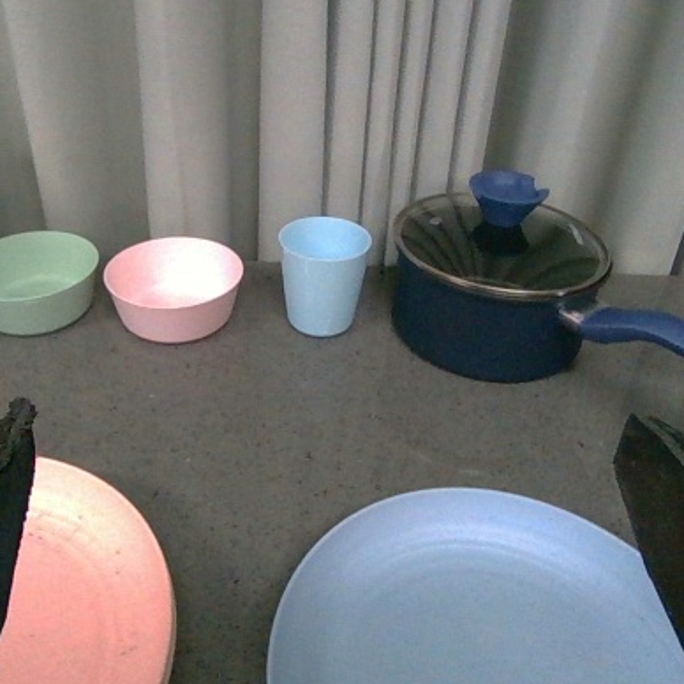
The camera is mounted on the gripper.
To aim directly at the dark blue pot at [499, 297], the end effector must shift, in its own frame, down.
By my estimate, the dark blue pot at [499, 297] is 49.1 cm from the camera.
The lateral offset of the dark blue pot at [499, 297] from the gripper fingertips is 15.6 cm to the right.
